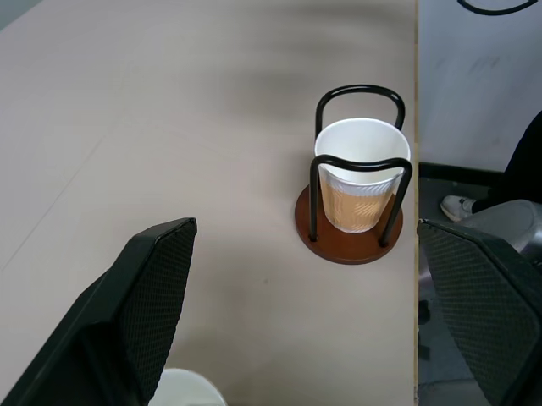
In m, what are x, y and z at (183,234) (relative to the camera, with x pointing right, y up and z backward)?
(-0.025, -0.008, -0.094)

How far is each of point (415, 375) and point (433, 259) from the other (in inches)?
8.22

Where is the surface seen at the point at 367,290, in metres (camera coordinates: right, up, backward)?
(0.085, -0.076, -0.295)

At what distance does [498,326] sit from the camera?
0.222 feet

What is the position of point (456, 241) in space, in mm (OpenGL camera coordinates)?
(47, -9, -84)

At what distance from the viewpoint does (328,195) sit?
28.0cm

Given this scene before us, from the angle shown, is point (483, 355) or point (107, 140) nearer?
point (483, 355)

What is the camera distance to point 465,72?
815 mm

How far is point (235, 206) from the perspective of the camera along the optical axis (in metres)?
0.36

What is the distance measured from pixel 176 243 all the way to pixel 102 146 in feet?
1.33

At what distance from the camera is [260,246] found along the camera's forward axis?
327mm

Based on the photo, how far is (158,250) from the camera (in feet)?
0.25

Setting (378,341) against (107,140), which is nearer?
(378,341)

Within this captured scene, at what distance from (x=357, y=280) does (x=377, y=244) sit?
0.04m

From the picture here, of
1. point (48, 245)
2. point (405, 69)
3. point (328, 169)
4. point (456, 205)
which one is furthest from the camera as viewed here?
point (456, 205)

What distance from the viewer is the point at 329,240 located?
313mm

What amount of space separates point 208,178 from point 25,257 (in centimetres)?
21.1

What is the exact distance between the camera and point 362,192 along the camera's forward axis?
0.822 ft

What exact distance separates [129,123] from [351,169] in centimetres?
34.4

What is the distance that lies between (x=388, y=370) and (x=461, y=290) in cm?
21.6

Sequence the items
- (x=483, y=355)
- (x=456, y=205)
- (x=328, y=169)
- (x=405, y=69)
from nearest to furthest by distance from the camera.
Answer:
(x=483, y=355), (x=328, y=169), (x=405, y=69), (x=456, y=205)

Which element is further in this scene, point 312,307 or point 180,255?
point 312,307

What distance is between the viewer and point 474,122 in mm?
902
